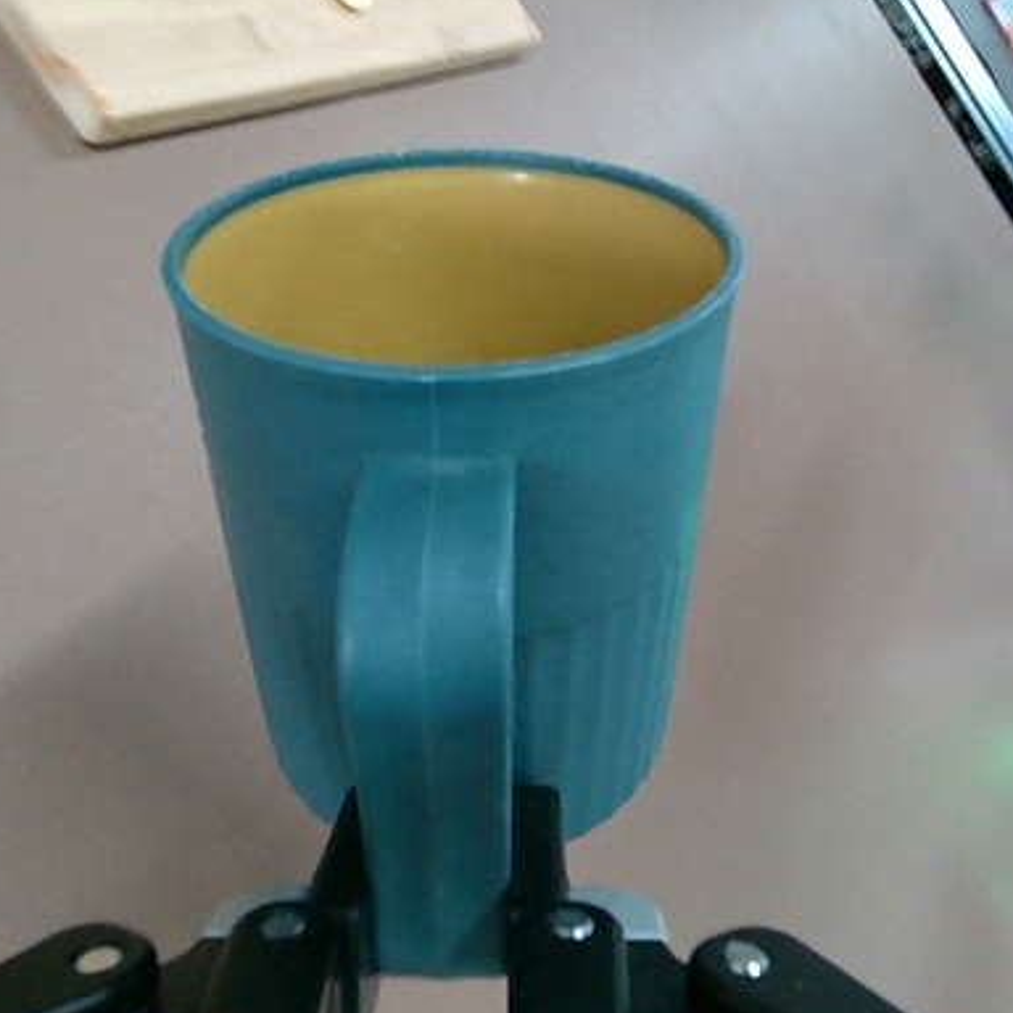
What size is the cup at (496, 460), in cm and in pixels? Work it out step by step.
Physical size ≈ 11.4 cm
Edges: (427, 151), (581, 833)
Apparent size = √((581 - 427)² + (833 - 151)²) = 699 px
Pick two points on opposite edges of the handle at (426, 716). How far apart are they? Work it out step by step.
Physical size ≈ 1.8 cm
Edges: (344, 716), (510, 716)
Apparent size = 510 - 344 = 166 px
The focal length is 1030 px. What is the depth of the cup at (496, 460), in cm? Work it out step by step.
Depth = focal length × physical size / apparent size = 1030 × 11.4 / 699 = 16.8 cm
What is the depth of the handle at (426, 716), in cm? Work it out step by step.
Depth = focal length × physical size / apparent size = 1030 × 1.8 / 166 = 11.2 cm
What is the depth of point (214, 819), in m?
0.282
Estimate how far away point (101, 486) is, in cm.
30.2
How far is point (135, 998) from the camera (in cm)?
10.9
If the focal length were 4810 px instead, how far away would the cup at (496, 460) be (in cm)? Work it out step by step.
Depth = focal length × physical size / apparent size = 4810 × 11.4 / 699 = 78.4 cm
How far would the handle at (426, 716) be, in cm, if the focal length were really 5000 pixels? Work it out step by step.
Depth = focal length × physical size / apparent size = 5000 × 1.8 / 166 = 54.2 cm
